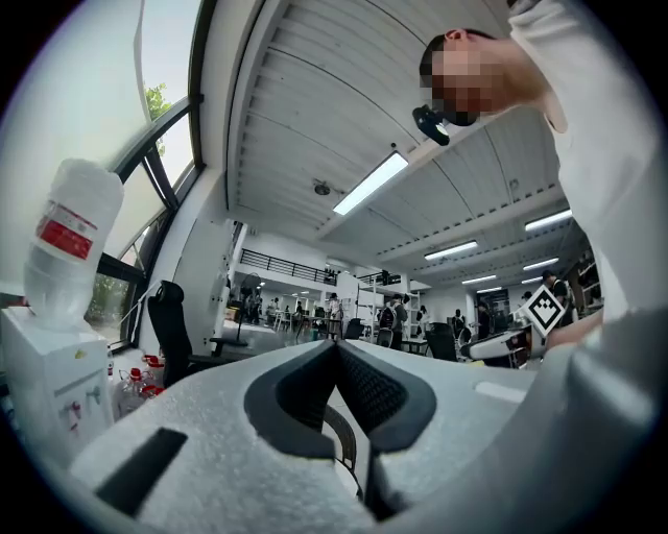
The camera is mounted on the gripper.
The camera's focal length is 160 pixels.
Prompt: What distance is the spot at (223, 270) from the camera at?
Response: 170.1 centimeters, roughly.

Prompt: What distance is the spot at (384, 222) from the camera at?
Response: 291.5 centimeters, roughly.

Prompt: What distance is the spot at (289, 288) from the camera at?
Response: 552.3 centimeters, roughly.

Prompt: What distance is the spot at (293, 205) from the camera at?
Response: 274.0 centimeters, roughly.

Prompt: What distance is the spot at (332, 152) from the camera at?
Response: 168.1 centimeters, roughly.

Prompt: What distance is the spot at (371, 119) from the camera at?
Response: 123.8 centimeters, roughly.

